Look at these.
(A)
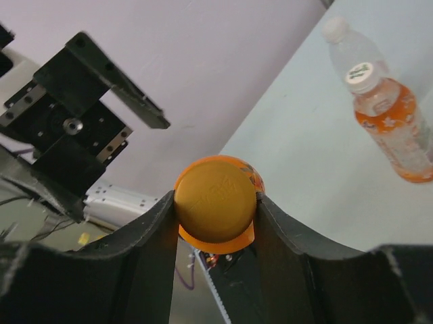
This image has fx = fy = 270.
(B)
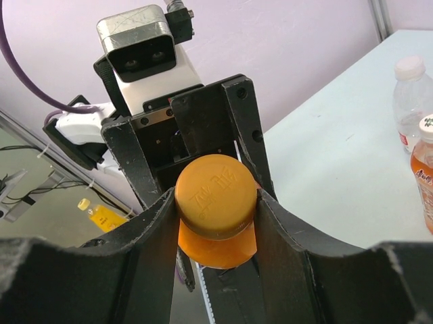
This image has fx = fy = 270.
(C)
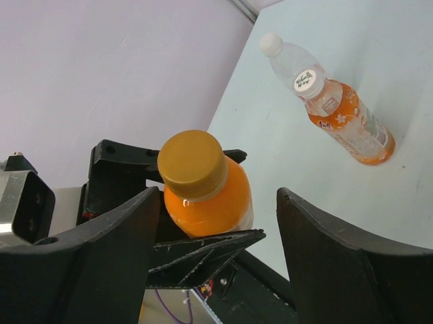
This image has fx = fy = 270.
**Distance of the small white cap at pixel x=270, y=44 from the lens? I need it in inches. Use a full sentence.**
The small white cap at pixel x=270, y=44 is at a depth of 15.2 inches.

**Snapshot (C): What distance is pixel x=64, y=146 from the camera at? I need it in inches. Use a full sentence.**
The depth of pixel x=64, y=146 is 27.3 inches.

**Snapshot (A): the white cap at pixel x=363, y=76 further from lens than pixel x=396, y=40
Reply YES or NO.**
NO

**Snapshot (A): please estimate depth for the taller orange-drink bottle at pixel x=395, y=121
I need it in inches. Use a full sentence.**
From where the picture was taken, the taller orange-drink bottle at pixel x=395, y=121 is about 11.4 inches away.

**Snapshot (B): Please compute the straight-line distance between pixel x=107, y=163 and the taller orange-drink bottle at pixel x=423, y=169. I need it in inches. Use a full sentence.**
The vector from pixel x=107, y=163 to the taller orange-drink bottle at pixel x=423, y=169 has a length of 19.8 inches.

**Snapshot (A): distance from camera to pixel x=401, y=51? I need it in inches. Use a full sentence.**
Pixel x=401, y=51 is at a depth of 20.9 inches.

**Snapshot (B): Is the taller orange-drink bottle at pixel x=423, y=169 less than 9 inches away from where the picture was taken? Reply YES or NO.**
NO

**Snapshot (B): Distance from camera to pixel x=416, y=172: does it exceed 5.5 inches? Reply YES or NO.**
YES

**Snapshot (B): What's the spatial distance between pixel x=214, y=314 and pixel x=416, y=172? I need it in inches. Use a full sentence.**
Pixel x=214, y=314 and pixel x=416, y=172 sit about 16.8 inches from each other.

